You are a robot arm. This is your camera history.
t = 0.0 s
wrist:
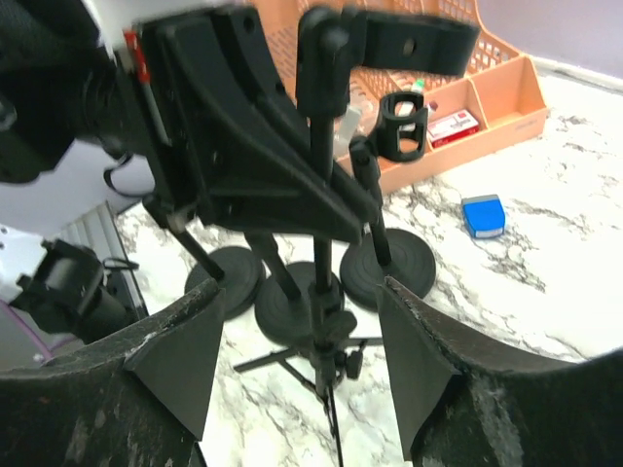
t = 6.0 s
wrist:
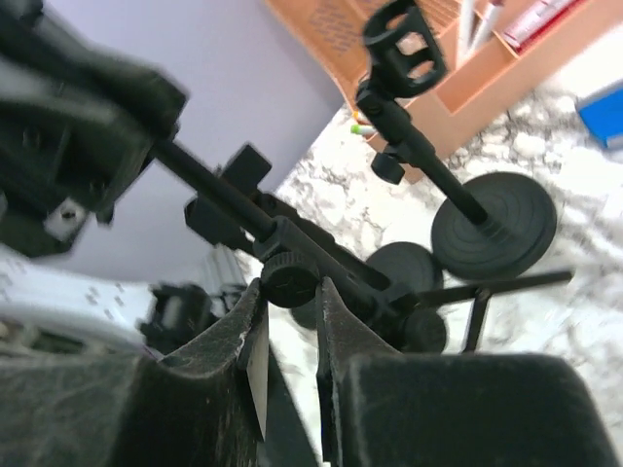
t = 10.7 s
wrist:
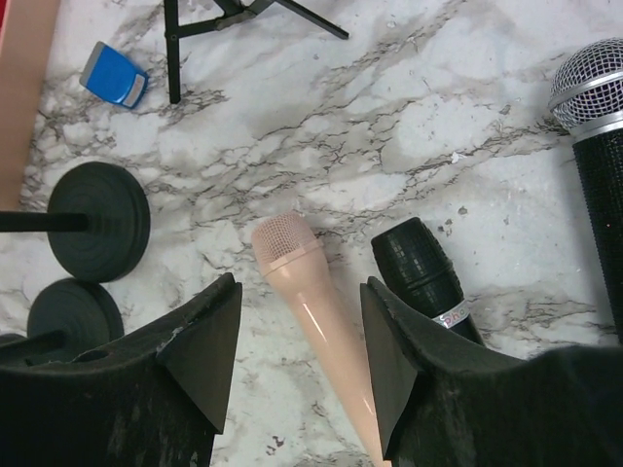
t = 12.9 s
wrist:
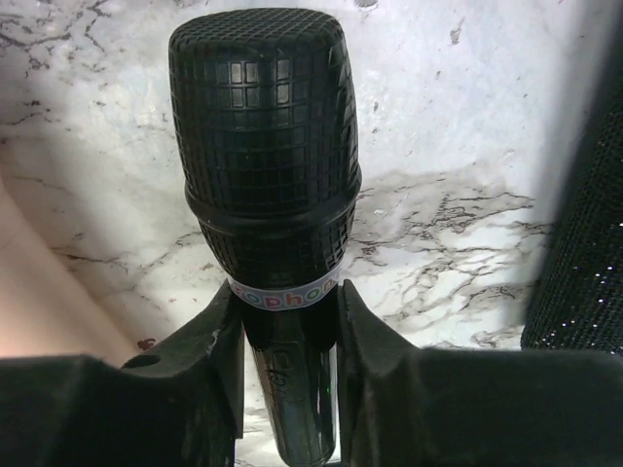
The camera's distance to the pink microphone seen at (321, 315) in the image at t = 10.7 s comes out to 261 millimetres.
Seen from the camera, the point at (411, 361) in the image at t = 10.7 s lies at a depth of 71 millimetres.
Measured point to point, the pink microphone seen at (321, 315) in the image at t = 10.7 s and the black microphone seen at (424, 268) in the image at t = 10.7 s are 77 millimetres apart.
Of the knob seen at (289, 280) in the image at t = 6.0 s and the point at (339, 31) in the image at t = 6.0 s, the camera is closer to the knob seen at (289, 280) in the image at t = 6.0 s.
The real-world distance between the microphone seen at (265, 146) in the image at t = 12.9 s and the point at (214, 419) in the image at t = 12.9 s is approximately 51 millimetres.
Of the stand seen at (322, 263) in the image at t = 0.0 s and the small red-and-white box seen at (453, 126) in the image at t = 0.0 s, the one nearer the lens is the stand.
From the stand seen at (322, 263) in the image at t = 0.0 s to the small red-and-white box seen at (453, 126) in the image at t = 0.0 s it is 395 millimetres.
